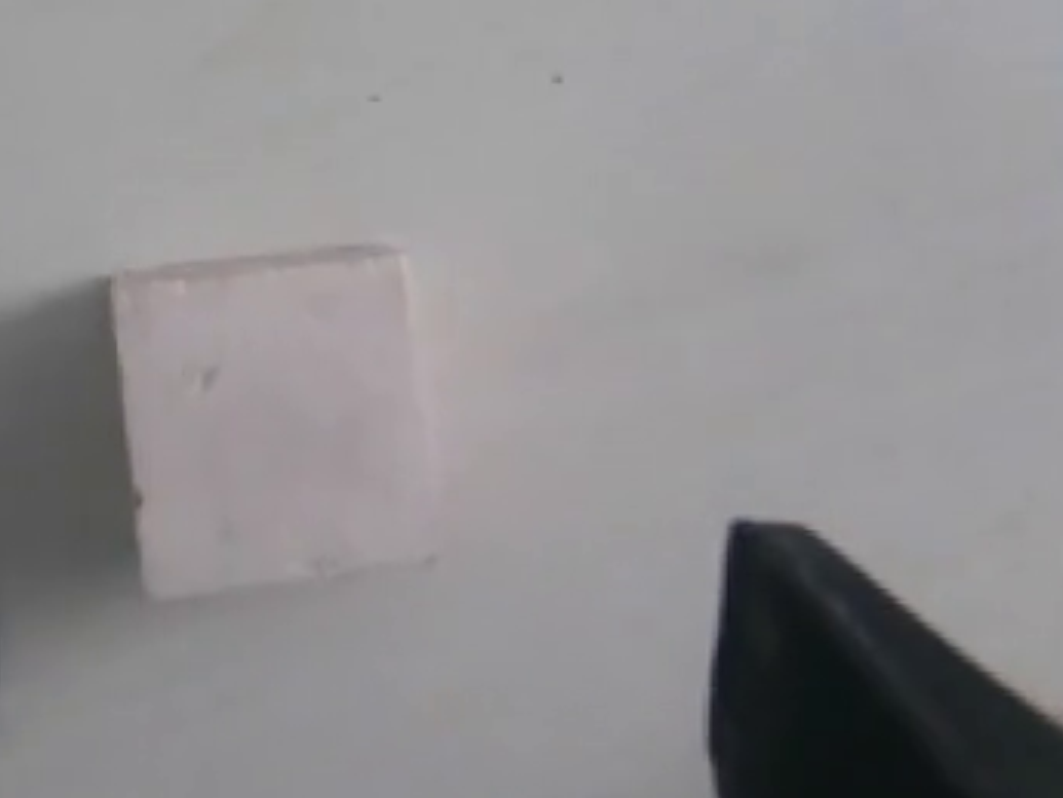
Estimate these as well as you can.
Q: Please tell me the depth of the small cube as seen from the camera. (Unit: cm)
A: 19.3
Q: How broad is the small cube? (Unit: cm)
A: 3.8
